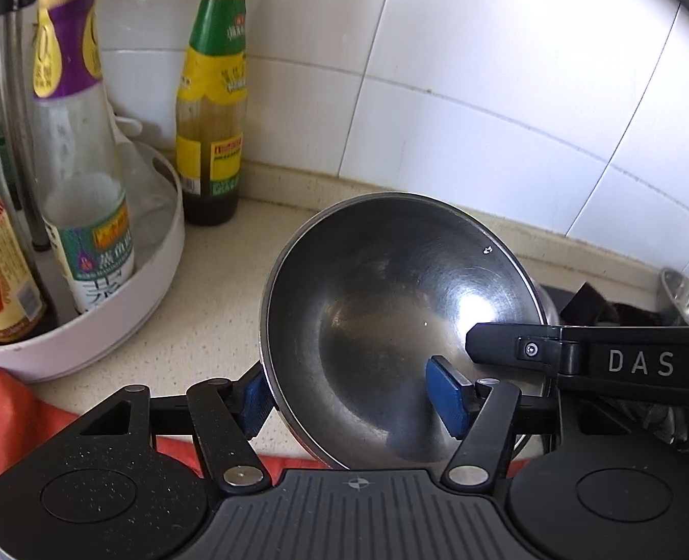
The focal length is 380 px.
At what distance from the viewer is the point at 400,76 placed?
0.345 m

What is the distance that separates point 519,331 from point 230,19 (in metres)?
0.305

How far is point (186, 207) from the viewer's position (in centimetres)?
36.3

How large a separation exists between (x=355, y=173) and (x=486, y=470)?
0.398m

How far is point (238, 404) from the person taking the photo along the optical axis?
0.099 meters

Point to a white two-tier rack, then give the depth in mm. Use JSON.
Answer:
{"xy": [119, 318], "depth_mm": 241}

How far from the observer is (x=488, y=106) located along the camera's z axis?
0.359m

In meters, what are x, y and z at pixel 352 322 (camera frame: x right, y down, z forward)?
(0.003, 0.017, 0.152)

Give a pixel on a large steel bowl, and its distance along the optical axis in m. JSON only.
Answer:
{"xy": [384, 298], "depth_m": 0.161}

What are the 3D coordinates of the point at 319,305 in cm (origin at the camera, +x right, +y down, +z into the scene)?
(-0.9, 1.0, 14.5)

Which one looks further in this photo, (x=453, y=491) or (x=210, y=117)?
(x=210, y=117)

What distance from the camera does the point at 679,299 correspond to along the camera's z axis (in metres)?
0.461

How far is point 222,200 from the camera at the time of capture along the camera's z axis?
368 mm

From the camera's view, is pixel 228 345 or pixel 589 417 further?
pixel 228 345

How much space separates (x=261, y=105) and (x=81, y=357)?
11.79 inches

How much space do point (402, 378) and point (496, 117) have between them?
0.341 metres

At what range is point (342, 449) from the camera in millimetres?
118

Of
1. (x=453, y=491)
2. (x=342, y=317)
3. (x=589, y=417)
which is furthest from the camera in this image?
(x=342, y=317)

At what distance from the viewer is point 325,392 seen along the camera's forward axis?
0.132 meters
